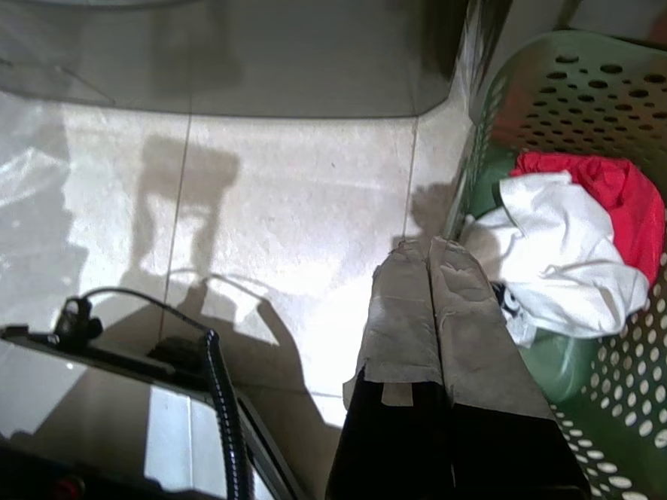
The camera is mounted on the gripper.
Q1. Sliding the camera sideways to centre the white garment at x=540, y=245, which way should it move, left or right?
A1. right

Q2. If the white garment at x=540, y=245 were pushed to the right in the image, would it end up nearer the photo's centre?
A2. no

